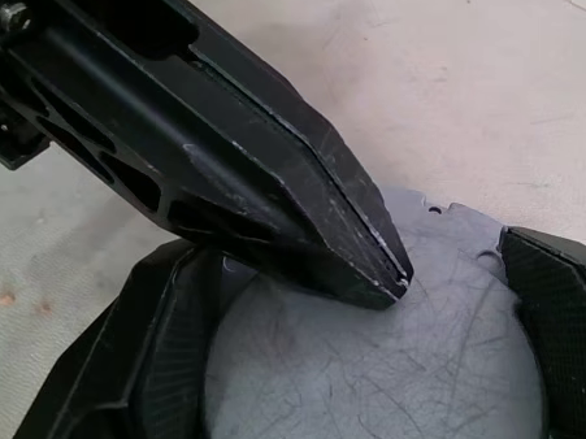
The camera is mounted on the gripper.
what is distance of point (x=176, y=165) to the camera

Depth: 7.5cm.

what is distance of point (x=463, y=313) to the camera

Depth: 8.7cm.

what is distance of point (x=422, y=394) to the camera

Depth: 7.9cm.

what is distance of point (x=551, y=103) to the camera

Depth: 15.7cm.

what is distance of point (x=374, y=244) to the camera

Depth: 8.4cm.

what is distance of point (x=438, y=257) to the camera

Depth: 9.5cm.

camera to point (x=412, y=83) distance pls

16.4cm from the camera.

